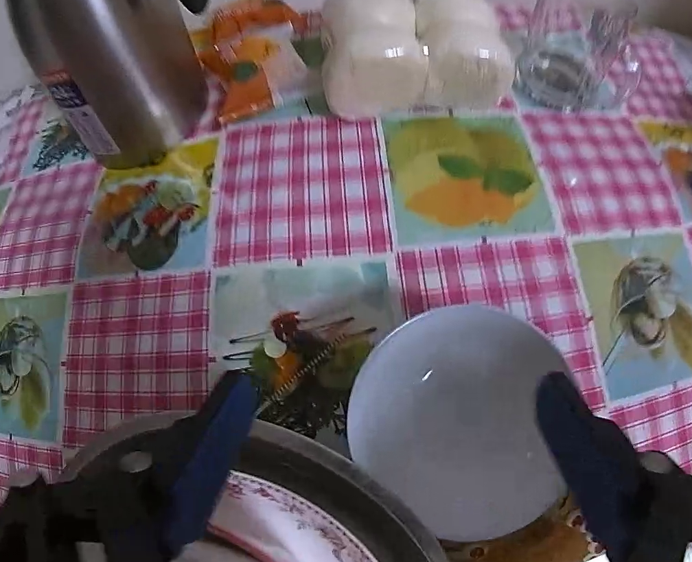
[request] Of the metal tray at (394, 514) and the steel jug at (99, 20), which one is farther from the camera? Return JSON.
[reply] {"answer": "steel jug"}
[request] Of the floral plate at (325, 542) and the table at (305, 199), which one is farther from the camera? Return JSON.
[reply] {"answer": "table"}
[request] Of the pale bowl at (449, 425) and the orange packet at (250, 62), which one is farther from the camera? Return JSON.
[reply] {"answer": "orange packet"}
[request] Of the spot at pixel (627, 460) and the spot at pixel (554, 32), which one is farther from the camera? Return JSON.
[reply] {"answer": "spot at pixel (554, 32)"}
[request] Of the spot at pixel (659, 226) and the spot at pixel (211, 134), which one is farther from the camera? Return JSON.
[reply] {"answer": "spot at pixel (211, 134)"}
